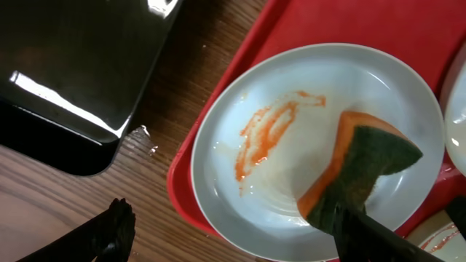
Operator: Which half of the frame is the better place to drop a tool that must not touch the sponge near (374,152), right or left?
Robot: left
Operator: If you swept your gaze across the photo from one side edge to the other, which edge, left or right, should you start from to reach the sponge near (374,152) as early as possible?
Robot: right
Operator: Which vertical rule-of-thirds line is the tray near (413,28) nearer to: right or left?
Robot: right
